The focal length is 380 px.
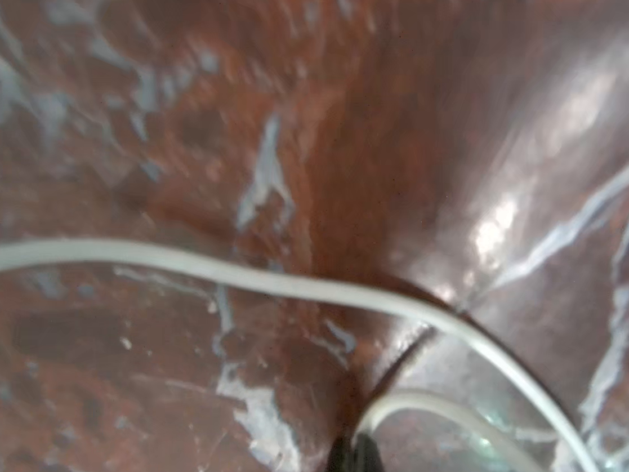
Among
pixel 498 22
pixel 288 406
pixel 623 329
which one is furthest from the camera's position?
pixel 288 406

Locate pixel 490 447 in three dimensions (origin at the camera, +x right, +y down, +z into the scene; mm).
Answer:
(46, 52, 95)

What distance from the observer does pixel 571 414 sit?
87 millimetres

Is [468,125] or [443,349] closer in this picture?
[468,125]

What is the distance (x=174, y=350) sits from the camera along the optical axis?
91mm

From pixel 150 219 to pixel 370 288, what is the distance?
0.044 metres

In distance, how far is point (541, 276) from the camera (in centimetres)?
7.1

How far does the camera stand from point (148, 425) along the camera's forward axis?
104 mm

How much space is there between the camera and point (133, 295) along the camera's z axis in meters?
0.084

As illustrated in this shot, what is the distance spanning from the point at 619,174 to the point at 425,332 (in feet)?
0.149

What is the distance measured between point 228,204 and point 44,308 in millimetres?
50

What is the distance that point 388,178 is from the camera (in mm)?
66

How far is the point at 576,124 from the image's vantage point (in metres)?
0.058

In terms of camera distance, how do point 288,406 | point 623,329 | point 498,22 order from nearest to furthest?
1. point 498,22
2. point 623,329
3. point 288,406

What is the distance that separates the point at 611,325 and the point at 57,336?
0.122 metres

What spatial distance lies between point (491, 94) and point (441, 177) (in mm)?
15

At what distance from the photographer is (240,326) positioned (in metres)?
0.086

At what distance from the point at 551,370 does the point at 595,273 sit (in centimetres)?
2.5

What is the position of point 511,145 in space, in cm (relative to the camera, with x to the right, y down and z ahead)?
(3.3, -1.4, 6.1)

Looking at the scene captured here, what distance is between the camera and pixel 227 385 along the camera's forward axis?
0.309 ft

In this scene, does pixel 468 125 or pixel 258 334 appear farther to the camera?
pixel 258 334

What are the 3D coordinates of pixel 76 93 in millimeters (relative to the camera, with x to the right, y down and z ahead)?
(-38, -22, 66)

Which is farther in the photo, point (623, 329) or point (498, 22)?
point (623, 329)
